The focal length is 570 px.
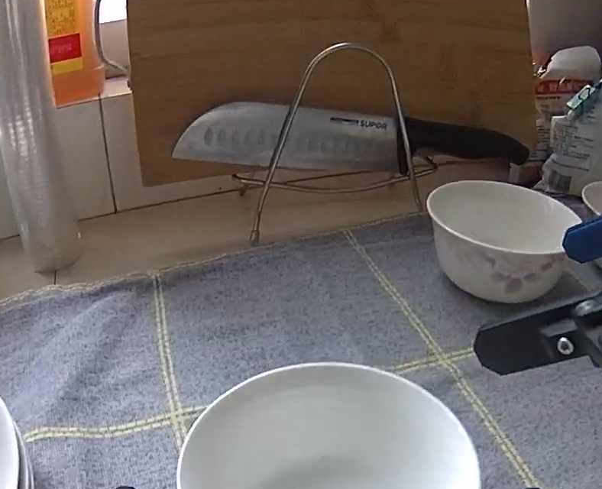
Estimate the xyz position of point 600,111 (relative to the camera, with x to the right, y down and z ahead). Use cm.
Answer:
(29.2, -14.5, 50.3)

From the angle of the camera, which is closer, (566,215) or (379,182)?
(566,215)

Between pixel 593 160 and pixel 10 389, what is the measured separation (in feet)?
1.755

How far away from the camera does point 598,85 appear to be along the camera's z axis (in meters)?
0.492

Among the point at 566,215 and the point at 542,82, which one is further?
the point at 542,82

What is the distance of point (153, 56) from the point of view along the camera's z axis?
39.4 centimetres

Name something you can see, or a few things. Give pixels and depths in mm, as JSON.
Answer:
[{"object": "cloth", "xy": [274, 318], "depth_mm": 350}]

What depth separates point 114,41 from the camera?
0.518m

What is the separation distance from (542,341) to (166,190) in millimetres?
413

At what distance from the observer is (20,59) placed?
0.348 m

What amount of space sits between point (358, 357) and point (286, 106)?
20.1 cm

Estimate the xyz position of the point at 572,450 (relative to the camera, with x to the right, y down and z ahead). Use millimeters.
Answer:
(138, 100, 251)

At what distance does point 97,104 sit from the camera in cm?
45.4

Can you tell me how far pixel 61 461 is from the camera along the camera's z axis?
0.794 feet

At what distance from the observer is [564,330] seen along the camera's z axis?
0.142 m

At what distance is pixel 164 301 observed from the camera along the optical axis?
0.369m

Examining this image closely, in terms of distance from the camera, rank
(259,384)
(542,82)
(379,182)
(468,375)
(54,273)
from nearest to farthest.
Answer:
(259,384)
(468,375)
(54,273)
(379,182)
(542,82)

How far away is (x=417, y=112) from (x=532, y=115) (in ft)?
0.408
